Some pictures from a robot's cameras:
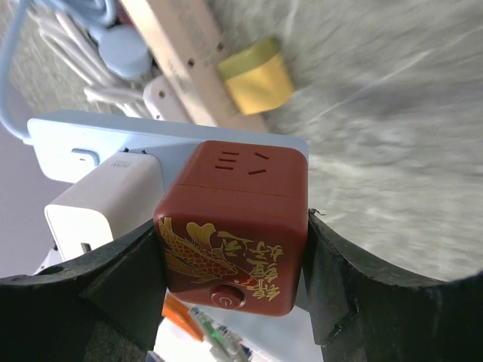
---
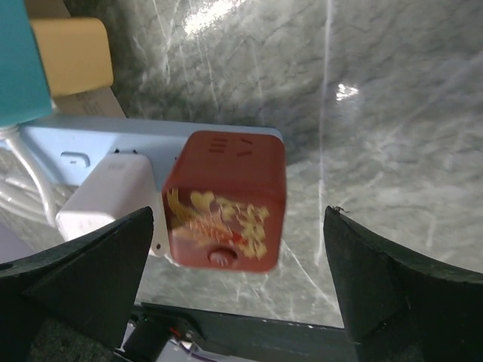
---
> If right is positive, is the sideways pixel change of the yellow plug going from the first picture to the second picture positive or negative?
negative
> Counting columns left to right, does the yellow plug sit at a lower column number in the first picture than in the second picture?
no
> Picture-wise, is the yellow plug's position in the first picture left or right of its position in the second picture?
right
